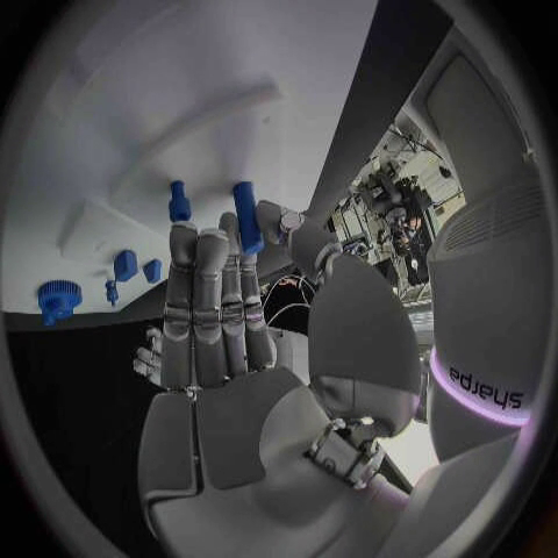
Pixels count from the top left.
Q1. What's the 3D distance point (385,193) to point (343,183), in m?
A1. 2.187

Q2. Are the camera and point (180,183) separated by more than 0.2 m? Write 1 for yes and 0 for no.
A2. 0

Q3. In three-dimensional space, how far apart are point (180,183) and point (226,190), in m?
A3. 0.039

Q4. please estimate depth for point (194,195)
Measure in m.
A4. 0.099

Q5. Could you estimate how far point (269,127) is from the camera, in m?
A5. 0.078

Q6. If I'm looking through this camera, how far away is point (343,183), in m?
A6. 0.184

